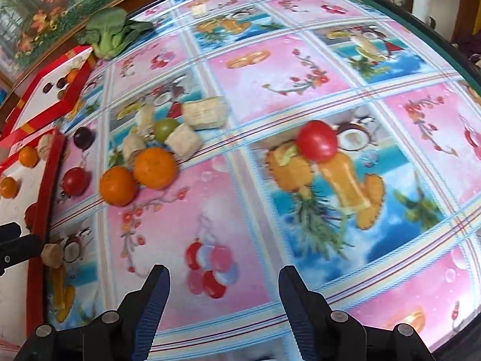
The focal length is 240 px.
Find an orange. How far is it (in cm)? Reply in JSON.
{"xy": [154, 165], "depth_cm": 18.6}
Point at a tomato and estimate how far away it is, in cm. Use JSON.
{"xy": [317, 140], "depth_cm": 15.7}
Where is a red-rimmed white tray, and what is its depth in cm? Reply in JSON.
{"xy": [36, 109], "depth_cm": 39.3}
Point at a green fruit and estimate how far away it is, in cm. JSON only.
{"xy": [165, 126], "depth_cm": 20.8}
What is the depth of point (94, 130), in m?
0.28
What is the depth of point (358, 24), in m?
0.23
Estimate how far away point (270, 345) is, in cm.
13.4
